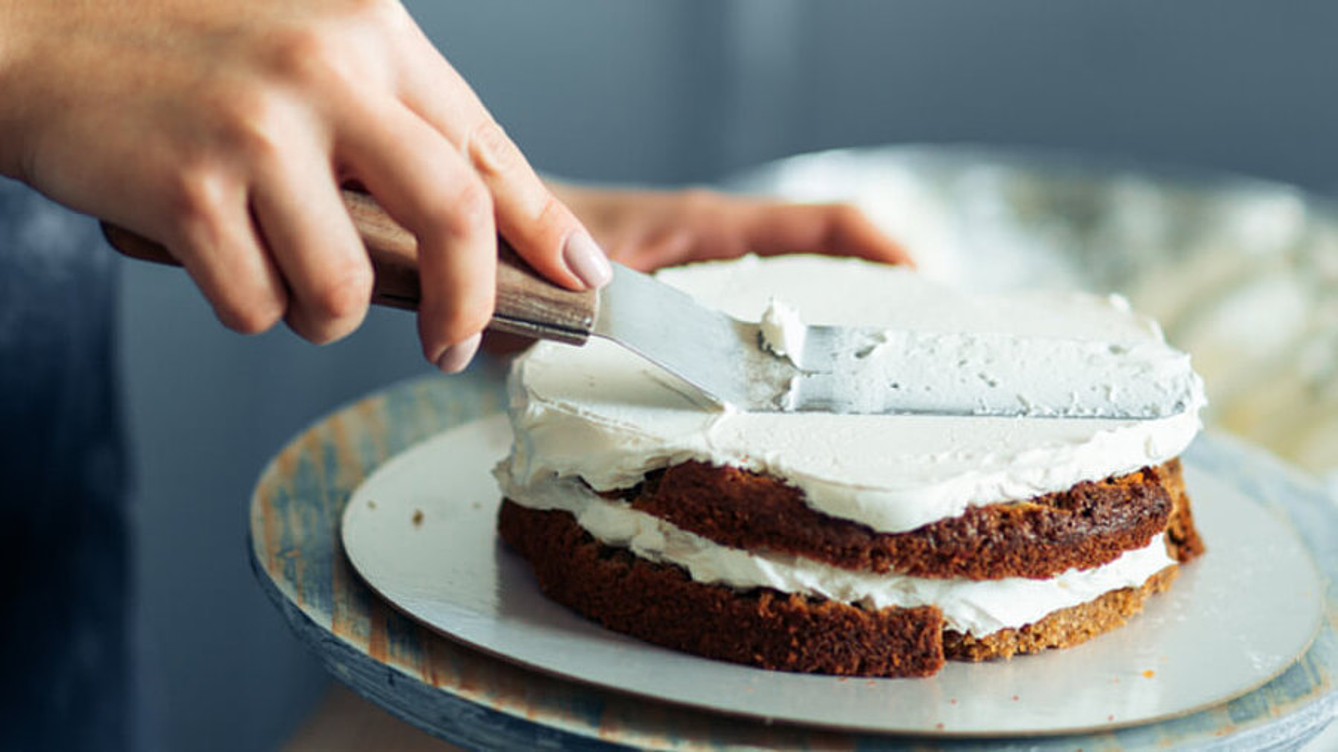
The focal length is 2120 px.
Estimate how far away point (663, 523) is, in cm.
48.9
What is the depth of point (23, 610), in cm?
62.2
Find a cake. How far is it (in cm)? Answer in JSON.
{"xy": [840, 494], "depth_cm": 46.1}
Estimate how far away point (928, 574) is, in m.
0.471
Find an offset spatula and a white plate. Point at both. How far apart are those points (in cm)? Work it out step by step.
Offset spatula: at (809, 370), depth ≈ 50.3 cm
White plate: at (968, 699), depth ≈ 45.9 cm
Offset in the image plane ≈ 7.8 cm
Depth offset = 50.3 - 45.9 = 4.4 cm
Straight-line distance = √(offset in the image plane² + depth offset²) = √(7.8² + 4.4²) = 9.0 cm
